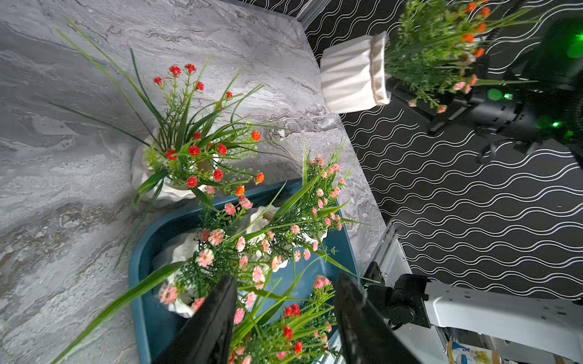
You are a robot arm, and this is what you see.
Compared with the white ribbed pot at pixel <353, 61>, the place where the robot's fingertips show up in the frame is lower.
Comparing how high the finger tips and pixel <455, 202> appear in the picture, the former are lower.
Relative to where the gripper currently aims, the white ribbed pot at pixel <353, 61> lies 8.6 cm to the right and 9.0 cm up.
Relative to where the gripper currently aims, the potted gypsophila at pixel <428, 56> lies 16.7 cm to the right and 9.5 cm up.
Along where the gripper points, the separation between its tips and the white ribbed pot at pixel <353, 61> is 23.8 cm.
